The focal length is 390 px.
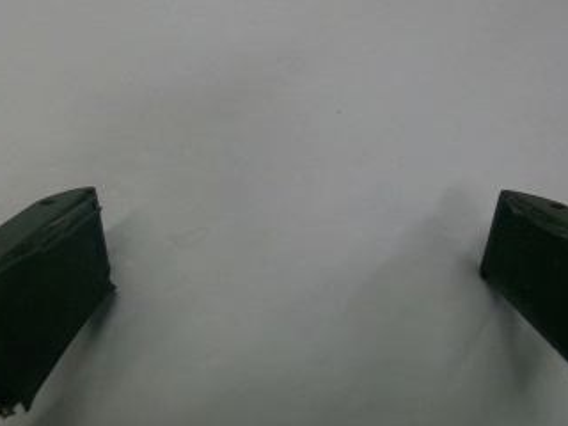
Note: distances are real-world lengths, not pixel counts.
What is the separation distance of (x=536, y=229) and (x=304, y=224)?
0.069 m

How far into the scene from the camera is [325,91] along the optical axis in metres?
0.149

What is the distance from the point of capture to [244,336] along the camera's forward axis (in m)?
0.122

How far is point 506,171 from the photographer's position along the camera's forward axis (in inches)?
5.63

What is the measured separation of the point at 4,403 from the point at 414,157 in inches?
5.31

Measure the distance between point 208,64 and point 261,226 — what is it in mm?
68

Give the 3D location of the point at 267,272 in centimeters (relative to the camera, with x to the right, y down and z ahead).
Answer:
(-0.6, 2.0, 12.8)

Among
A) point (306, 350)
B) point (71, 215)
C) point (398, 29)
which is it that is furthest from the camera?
point (398, 29)

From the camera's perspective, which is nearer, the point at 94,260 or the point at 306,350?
the point at 94,260

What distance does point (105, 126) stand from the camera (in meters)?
0.139

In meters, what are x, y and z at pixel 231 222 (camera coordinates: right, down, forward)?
(-0.018, 0.003, 0.132)

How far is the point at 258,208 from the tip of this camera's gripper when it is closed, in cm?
2.7

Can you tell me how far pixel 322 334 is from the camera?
123mm

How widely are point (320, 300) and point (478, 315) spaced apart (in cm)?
5.2

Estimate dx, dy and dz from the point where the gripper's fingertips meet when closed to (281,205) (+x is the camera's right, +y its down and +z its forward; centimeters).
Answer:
(-0.7, -0.5, 2.3)

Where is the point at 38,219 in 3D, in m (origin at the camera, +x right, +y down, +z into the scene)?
(-0.049, 0.001, 0.075)

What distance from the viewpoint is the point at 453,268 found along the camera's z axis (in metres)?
0.132

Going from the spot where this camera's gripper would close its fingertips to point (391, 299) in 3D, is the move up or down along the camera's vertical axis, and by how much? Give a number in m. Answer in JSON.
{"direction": "down", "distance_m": 0.026}

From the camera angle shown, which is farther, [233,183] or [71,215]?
[233,183]

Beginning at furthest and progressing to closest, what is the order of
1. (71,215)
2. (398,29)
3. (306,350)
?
(398,29) → (306,350) → (71,215)

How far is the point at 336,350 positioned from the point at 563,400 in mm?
72

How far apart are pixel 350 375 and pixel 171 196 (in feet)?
0.274

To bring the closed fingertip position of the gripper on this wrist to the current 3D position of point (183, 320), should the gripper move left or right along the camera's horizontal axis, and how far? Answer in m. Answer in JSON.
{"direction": "left", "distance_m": 0.038}

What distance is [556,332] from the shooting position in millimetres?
80

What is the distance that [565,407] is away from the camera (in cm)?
12.2

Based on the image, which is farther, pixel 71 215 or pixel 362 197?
pixel 362 197

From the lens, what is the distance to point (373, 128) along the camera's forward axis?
0.476 ft
